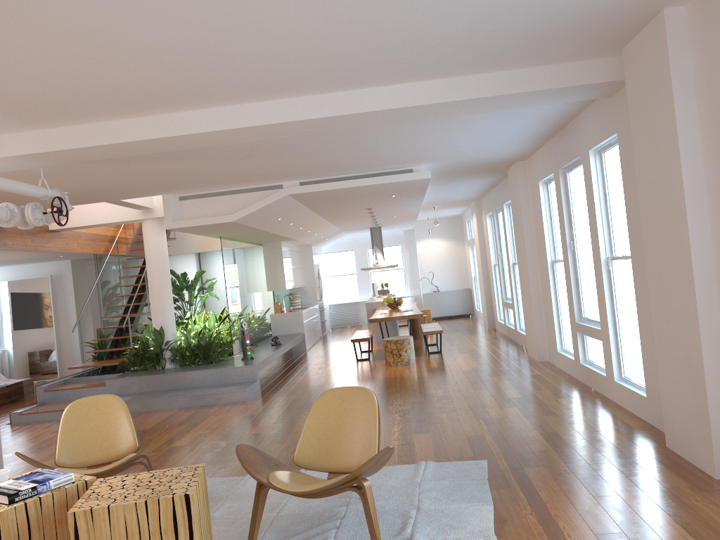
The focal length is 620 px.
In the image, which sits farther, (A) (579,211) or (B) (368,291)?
(B) (368,291)

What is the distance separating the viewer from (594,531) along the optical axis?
3.17 m

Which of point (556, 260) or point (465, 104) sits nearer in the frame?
point (465, 104)

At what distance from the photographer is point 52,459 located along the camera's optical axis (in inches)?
233

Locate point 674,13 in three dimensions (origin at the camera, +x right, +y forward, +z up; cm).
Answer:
(186, 369, 152)

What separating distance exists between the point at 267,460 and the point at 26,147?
123 inches

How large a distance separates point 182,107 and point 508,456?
3496 mm

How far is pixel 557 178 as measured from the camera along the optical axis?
691cm

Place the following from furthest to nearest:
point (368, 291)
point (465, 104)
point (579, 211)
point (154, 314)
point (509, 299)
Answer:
point (368, 291) → point (509, 299) → point (154, 314) → point (579, 211) → point (465, 104)

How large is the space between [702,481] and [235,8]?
3.69 meters

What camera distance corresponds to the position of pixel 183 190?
7753 millimetres

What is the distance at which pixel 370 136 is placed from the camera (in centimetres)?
587

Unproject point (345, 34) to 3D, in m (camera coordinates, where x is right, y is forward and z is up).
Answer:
(-0.08, 3.55, 1.34)

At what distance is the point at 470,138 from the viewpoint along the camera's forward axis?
254 inches

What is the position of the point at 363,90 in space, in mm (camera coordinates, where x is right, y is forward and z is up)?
(29, 4639, 1337)

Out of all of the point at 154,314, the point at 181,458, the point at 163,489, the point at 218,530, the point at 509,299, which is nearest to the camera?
the point at 163,489

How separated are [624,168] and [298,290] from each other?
1099 centimetres

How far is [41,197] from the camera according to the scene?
5.32m

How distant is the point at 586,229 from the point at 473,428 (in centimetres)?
241

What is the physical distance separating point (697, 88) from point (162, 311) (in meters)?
7.51

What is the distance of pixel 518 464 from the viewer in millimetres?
4323

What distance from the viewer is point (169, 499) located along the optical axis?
283 cm

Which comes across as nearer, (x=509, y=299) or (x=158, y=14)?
(x=158, y=14)
